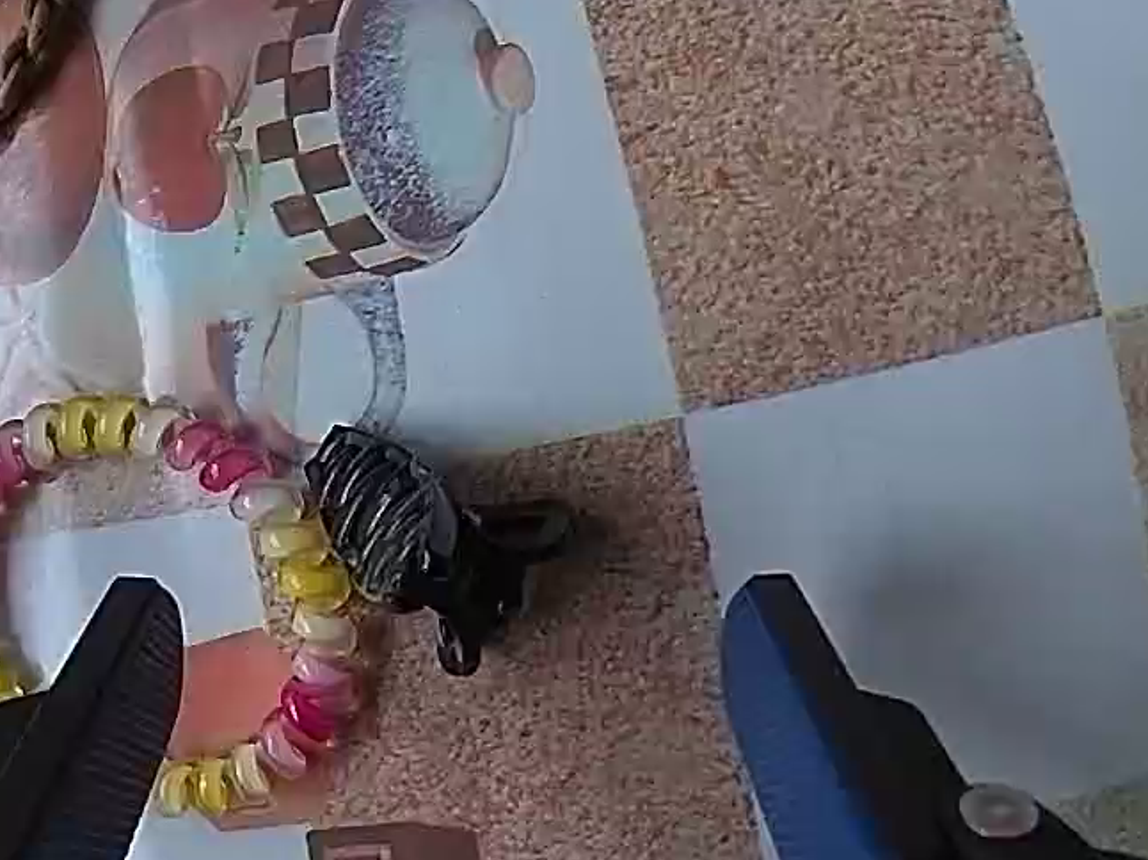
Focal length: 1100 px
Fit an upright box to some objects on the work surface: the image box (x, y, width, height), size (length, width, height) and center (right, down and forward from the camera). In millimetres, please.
black hair claw clip: [306, 425, 268, 250]; [34, 25, 24]; [-21, 13, 139] mm

